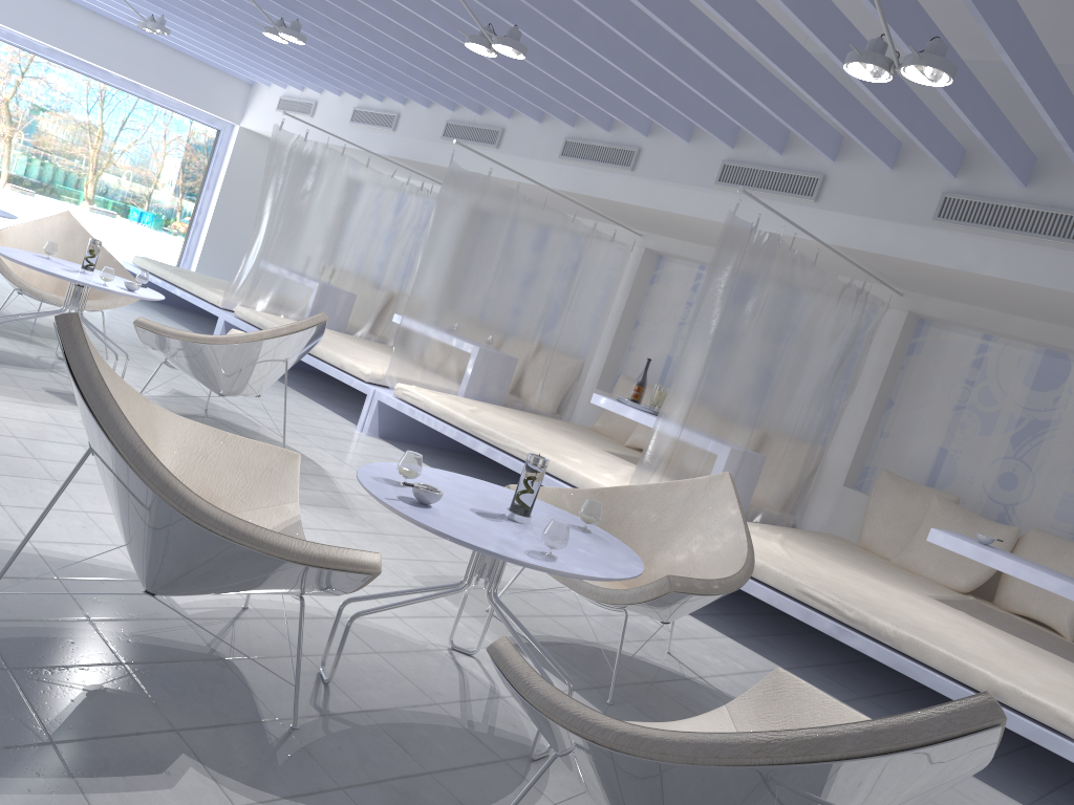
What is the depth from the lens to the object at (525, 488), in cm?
256.5
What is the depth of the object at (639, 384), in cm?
591.6
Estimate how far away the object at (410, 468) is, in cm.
251.4
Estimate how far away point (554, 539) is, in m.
2.25
